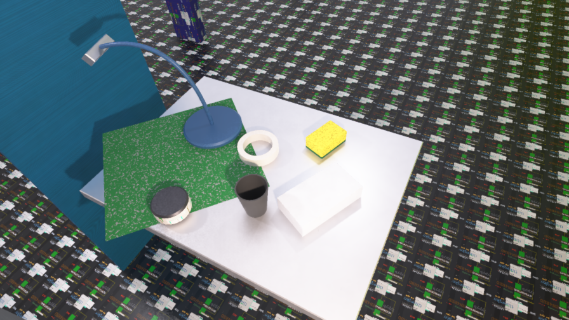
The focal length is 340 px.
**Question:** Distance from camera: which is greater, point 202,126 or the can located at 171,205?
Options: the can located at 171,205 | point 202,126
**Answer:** point 202,126

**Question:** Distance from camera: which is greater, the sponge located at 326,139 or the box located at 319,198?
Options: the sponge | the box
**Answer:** the sponge

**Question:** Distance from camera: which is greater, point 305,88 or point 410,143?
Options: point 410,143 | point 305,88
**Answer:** point 305,88

